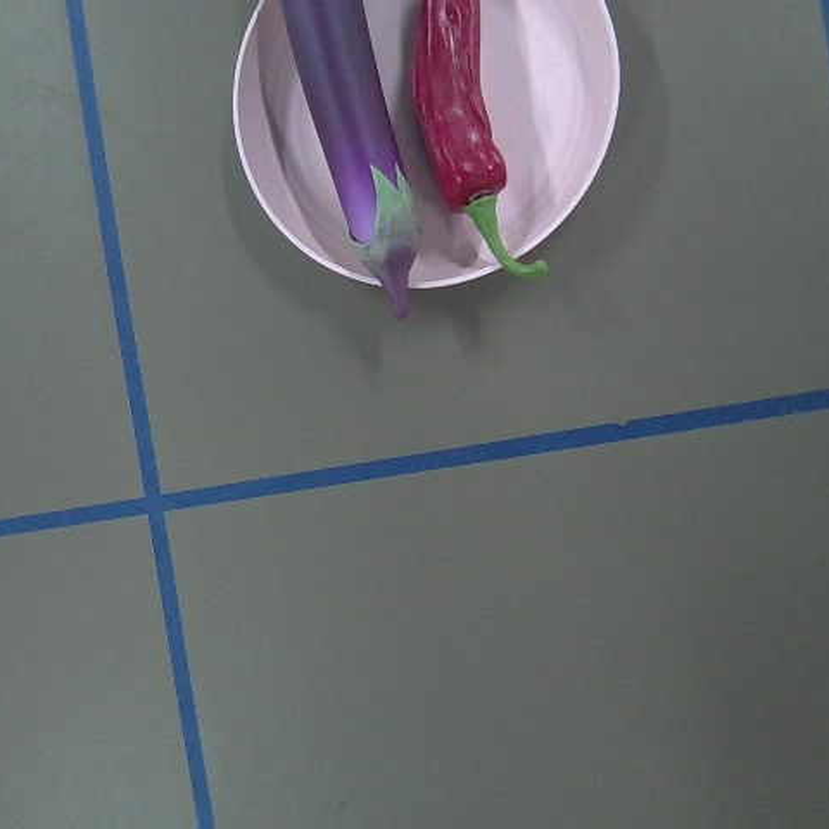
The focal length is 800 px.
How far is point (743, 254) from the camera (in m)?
0.408
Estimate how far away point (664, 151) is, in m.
0.414
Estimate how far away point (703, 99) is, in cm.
41.0
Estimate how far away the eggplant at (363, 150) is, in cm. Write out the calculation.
Physical span ~ 3.5 cm
Edge pixels: (327, 160), (396, 142)
Apparent span = sqrt((396 - 327)**2 + (160 - 142)**2) = 71 px
Depth = focal length * physical span / apparent span = 800 * 3.5 / 71 = 39.4 cm
